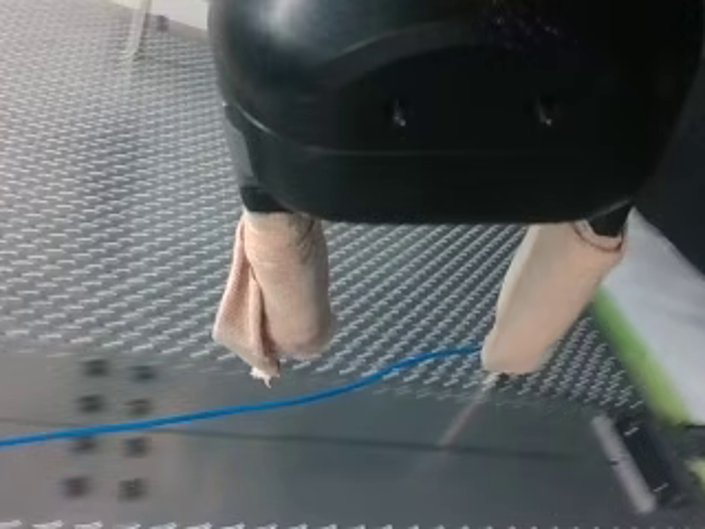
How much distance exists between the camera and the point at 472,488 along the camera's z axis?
493 millimetres

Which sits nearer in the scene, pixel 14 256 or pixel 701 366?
pixel 14 256

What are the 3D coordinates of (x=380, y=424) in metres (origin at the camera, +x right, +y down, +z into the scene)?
(0.021, 0.122, 0.508)

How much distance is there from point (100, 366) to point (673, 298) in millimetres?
761

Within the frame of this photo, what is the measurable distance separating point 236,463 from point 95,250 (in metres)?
0.219

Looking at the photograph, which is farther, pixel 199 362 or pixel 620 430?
pixel 620 430

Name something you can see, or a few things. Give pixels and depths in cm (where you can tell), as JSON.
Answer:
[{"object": "perforated table", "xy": [40, 166], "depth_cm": 60.0}, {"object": "blue cable", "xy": [175, 419]}]

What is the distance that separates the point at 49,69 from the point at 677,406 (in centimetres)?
75.5

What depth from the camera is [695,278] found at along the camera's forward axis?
0.992m

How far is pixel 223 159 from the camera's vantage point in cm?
72.8

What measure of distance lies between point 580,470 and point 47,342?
16.72 inches

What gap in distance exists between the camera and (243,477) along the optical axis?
42.7 cm

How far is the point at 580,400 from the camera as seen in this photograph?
632mm

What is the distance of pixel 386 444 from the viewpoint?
1.625ft

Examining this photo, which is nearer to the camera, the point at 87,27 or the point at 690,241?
the point at 87,27

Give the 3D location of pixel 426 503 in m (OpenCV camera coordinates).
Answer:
(0.052, 0.169, 0.466)

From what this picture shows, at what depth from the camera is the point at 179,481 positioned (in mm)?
408

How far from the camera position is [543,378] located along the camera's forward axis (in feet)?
2.089
